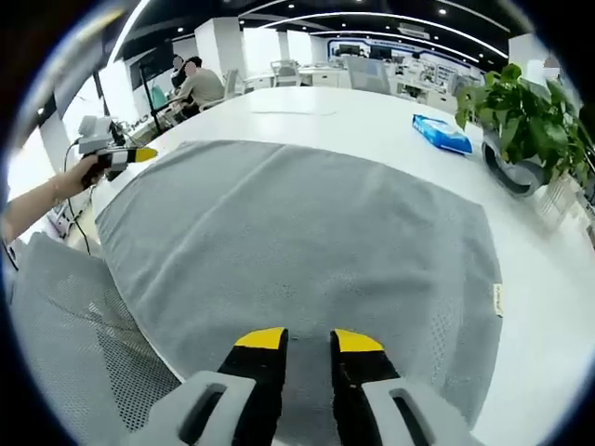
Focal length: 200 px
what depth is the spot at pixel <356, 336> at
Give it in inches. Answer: approx. 3.7in
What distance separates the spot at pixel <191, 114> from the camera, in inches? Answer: approx. 71.9in
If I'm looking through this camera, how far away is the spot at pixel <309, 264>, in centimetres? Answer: approx. 17.0cm
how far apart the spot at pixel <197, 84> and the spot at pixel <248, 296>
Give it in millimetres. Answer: approx. 2666mm
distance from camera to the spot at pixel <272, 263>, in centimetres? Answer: approx. 17.3cm
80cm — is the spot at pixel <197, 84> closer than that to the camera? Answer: no
